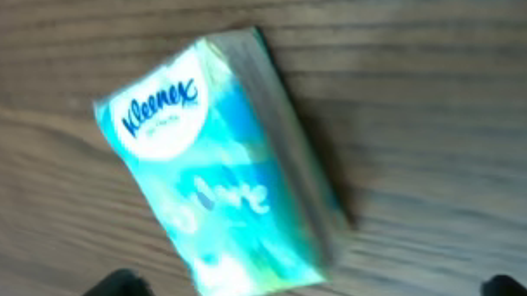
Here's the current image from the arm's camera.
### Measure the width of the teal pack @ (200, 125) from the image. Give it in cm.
~4.8 cm.

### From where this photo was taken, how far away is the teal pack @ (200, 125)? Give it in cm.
~14.9 cm.

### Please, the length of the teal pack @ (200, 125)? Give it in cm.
~7.0 cm.

